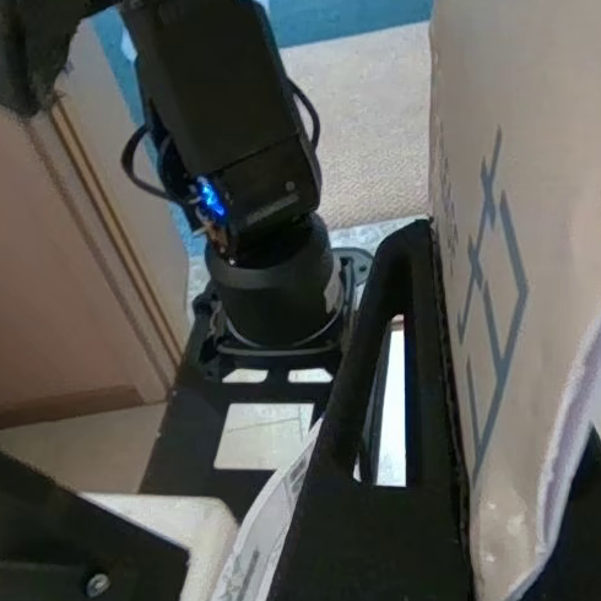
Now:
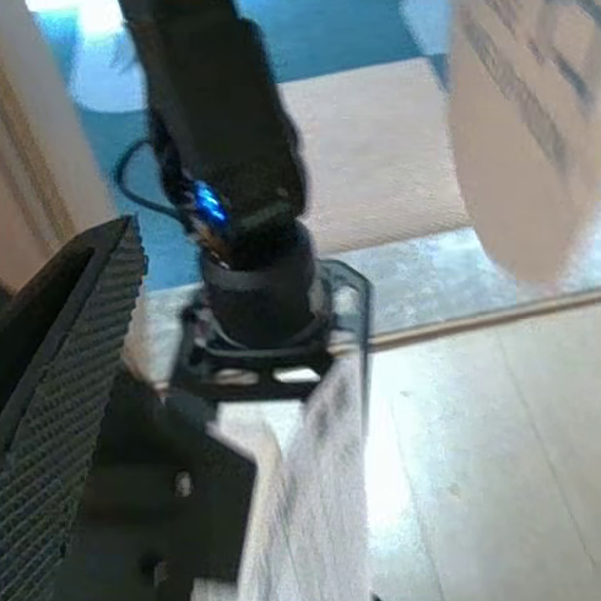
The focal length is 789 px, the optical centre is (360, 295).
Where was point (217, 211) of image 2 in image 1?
[219, 207]
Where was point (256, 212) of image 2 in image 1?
[261, 208]
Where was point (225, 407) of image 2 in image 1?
[234, 410]
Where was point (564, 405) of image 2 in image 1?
out of view
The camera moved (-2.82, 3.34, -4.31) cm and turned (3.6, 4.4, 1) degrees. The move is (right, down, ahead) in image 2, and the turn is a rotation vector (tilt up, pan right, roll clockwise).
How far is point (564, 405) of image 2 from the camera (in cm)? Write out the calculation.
Match in image 1: out of view, so can't triangulate
Depth ~ 119.1 cm
